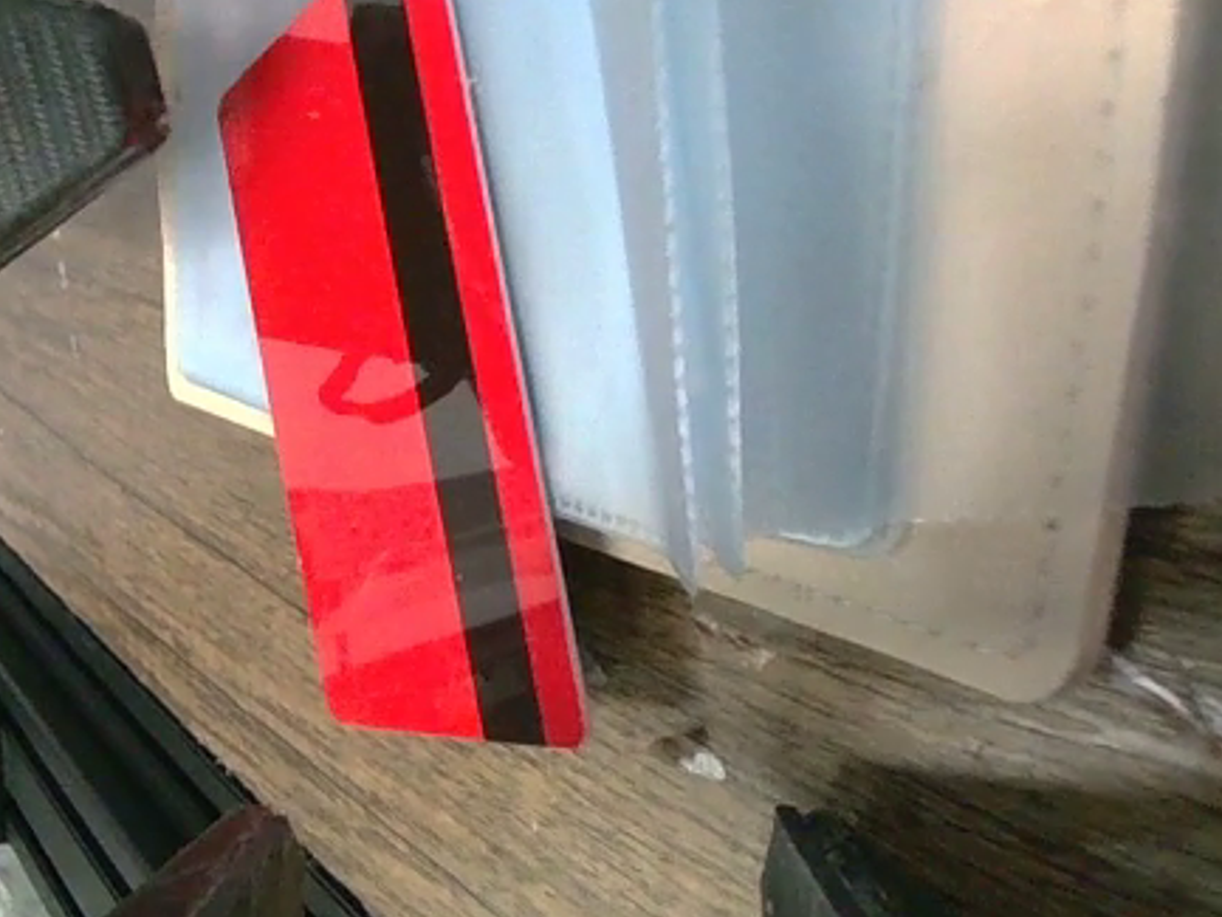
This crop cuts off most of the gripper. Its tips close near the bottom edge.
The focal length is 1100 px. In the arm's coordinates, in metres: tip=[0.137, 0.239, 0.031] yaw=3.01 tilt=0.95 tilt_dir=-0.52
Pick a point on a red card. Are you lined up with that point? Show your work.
Red card: pixel (348, 142)
Going straight down, the gripper lands at: (701, 817)
Offset right in the picture ~ -0.043 m
Offset up in the picture ~ 0.069 m
Picture right, in the arm's axes = (cos(yaw), sin(yaw)) = (cos(3.01), sin(3.01)) = (-0.991, 0.131)
Picture up, in the arm's axes = (-sin(yaw), cos(yaw)) = (-0.131, -0.991)
Move = offset right * picture right + offset up * picture up = -0.043 * (-0.991, 0.131) + 0.069 * (-0.131, -0.991) = (0.034, -0.074) m
New position = tip + move = (0.137, 0.239) + (0.034, -0.074) = (0.171, 0.165) m
Length of the move = sqrt(0.034**2 + (-0.074)**2) = 0.081 m
Lined up (within 0.02 m)? 0.081 >= 0.02, so no
